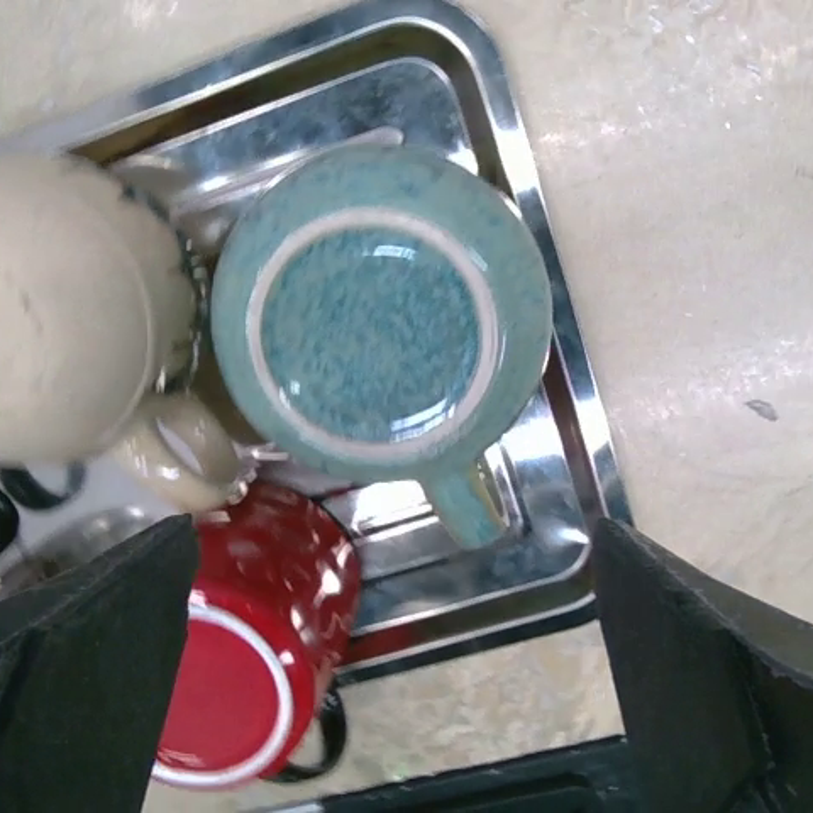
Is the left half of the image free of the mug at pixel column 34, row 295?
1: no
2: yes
1
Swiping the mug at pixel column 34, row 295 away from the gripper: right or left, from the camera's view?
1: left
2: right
1
